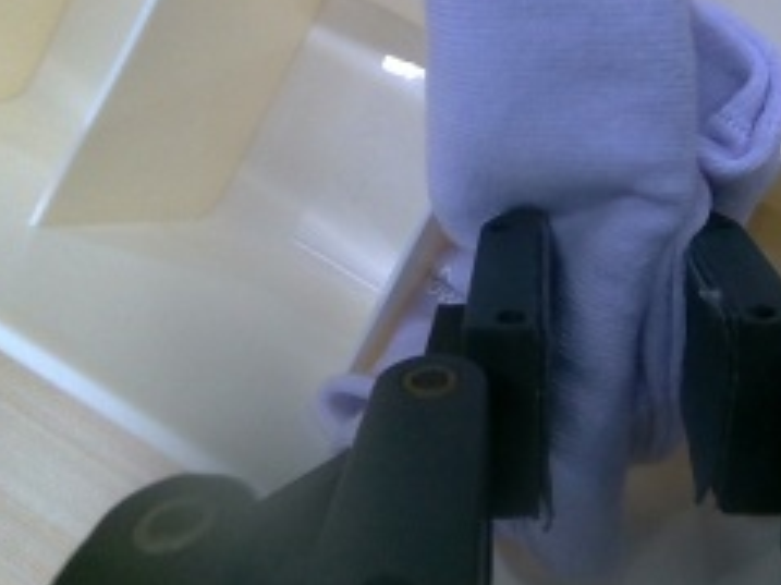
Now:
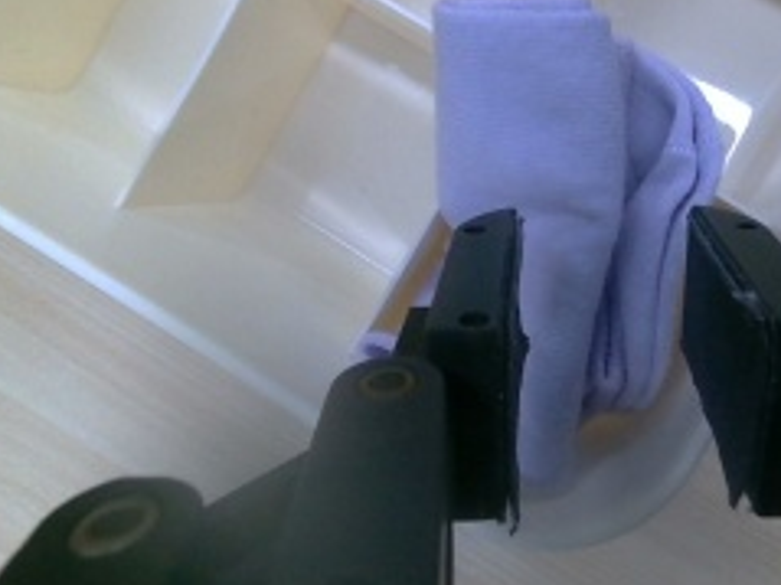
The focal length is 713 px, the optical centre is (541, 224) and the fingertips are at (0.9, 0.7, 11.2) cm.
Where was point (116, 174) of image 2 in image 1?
[38, 186]
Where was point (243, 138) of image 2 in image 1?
[206, 141]
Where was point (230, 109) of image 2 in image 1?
[182, 102]
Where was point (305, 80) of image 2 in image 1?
[283, 71]
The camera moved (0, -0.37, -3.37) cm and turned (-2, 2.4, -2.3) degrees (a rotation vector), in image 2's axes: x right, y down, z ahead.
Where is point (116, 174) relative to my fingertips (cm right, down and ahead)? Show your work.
In image 1: (38, 186)
Lens distortion: small
With the camera's turn undone = (38, 186) rotated by (2, -2.4, 2.3) degrees = (-7, 138)
Shift in x = -7 - 116 = -123 px
Pixels from centre = -7 - 541 = -548 px
Depth = (focal length * move right - pixels from centre * move ahead) / shift = (713 * 0 - (-548) * (-3.37)) / (-123) = (0 - 1846.76) / (-123) = -1846.76 / (-123) = 15.0 cm
Right of the camera = (x - centre x) * depth / focal length = (116 - 541) * 15.0 / 713 = -8.9 cm
Down from the camera = (y - centre y) * depth / focal length = (174 - 224) * 15.0 / 713 = -1.1 cm
Offset = (right, down, depth) - fingertips = (-8.9, -1.1, 15.0) - (0.9, 0.7, 11.2) = (-9.8, -1.8, 3.8) cm
If I closed now, would that point be between the fingertips? no
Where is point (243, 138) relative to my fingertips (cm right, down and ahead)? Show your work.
In image 1: (206, 141)
Lens distortion: small
With the camera's turn undone = (206, 141) rotated by (2, -2.4, 2.3) degrees = (171, 99)
Shift in x = 171 - 243 = -72 px
Pixels from centre = 171 - 541 = -370 px
Depth = (focal length * move right - pixels from centre * move ahead) / shift = (713 * 0 - (-370) * (-3.37)) / (-72) = (0 - 1246.9) / (-72) = -1246.9 / (-72) = 17.3 cm
Right of the camera = (x - centre x) * depth / focal length = (243 - 541) * 17.3 / 713 = -7.2 cm
Down from the camera = (y - centre y) * depth / focal length = (138 - 224) * 17.3 / 713 = -2.1 cm
Offset = (right, down, depth) - fingertips = (-7.2, -2.1, 17.3) - (0.9, 0.7, 11.2) = (-8.1, -2.8, 6.1) cm
If I closed now, would that point be between the fingertips? no
